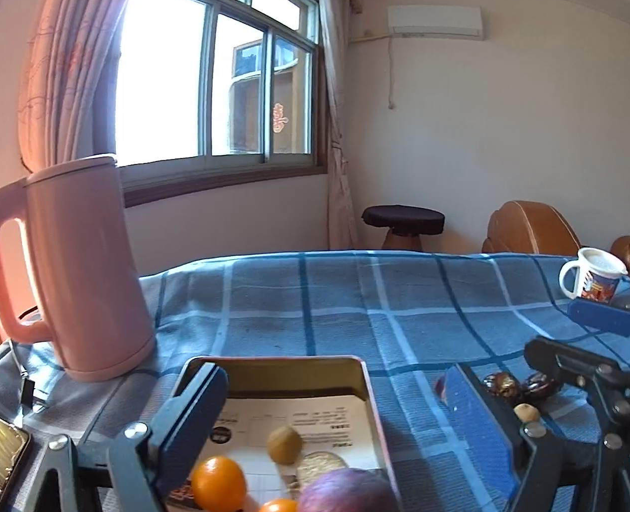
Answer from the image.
Operator: is the tin at pixel (326, 376) closer than 30 cm to the camera
Yes or no?
Robot: yes
Operator: i need the depth for the cloth at pixel (343, 302)
Robot: 38.5 cm
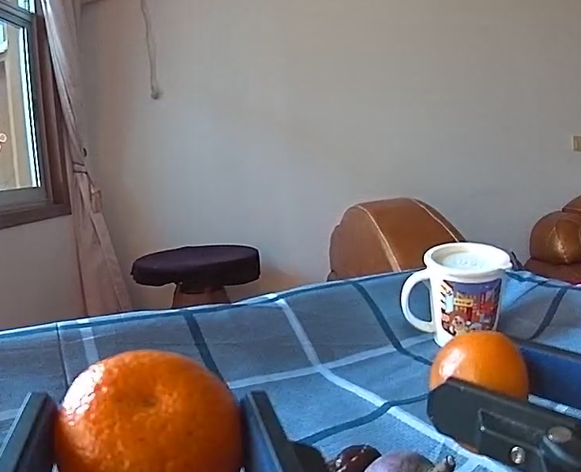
Operator: is the lidded printed mug at pixel (465, 298) closer than 100 cm to the camera
Yes or no?
Robot: yes
Operator: i need the depth for the large mandarin at pixel (149, 440)
Robot: 9.1 cm
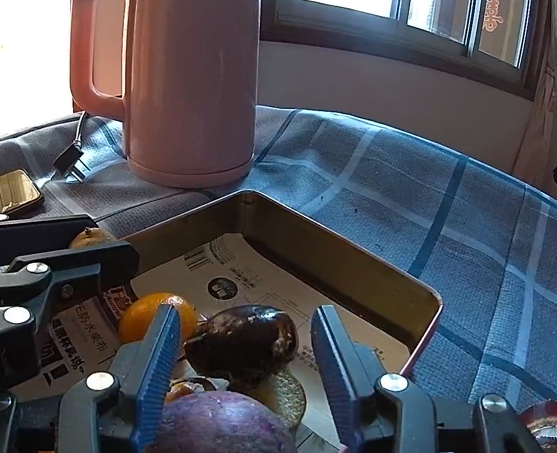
Operator: is the dark purple fruit at pixel (245, 338) closer than 28 cm to the camera
Yes or no?
Robot: yes
Operator: i need the depth for the point at (196, 119)
Robot: 30.1 cm
